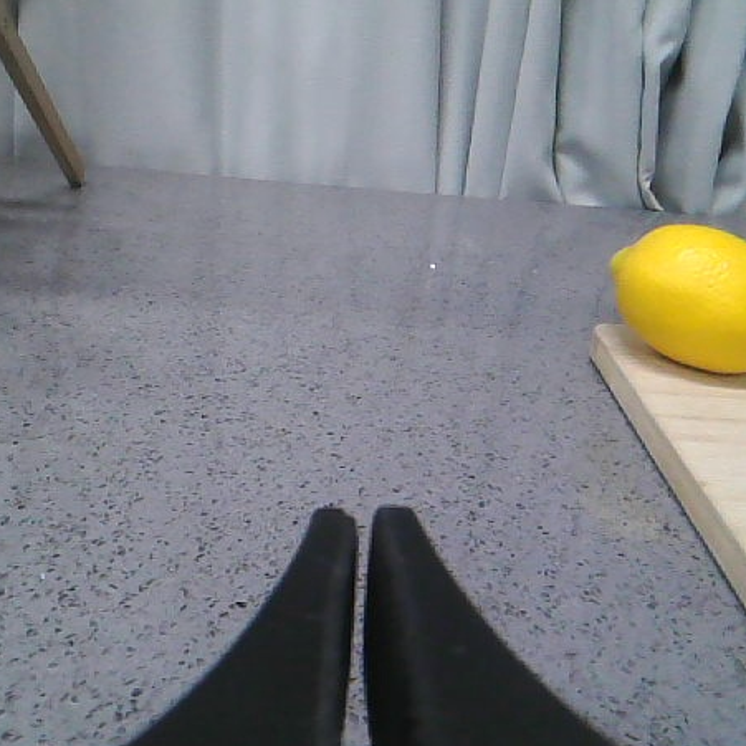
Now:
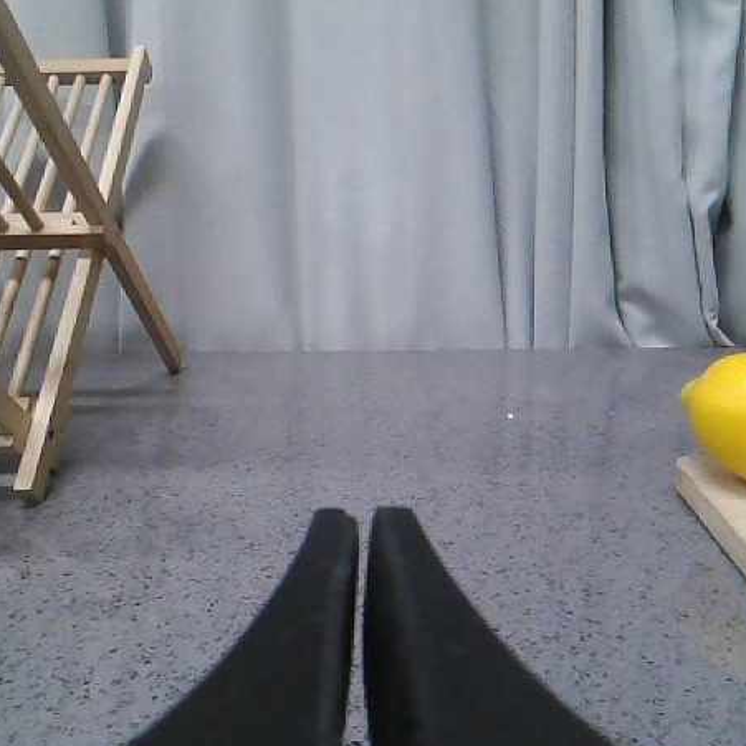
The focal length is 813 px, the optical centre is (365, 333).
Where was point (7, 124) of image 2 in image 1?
out of view
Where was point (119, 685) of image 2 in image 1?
out of view
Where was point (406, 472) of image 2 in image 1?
[319, 318]
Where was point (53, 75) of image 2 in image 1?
out of view
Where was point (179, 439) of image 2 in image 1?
[76, 262]
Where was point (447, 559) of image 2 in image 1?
[353, 415]
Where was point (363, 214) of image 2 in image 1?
[295, 27]
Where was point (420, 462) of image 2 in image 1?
[335, 309]
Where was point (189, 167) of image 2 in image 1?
out of view
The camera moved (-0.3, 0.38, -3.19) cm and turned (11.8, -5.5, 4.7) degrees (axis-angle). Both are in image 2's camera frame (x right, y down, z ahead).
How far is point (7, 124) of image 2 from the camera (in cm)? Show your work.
In image 1: out of view, so can't triangulate
Estimated depth ≈ 66.6 cm
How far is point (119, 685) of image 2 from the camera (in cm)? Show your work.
In image 1: out of view, so can't triangulate
Estimated depth ≈ 29.5 cm
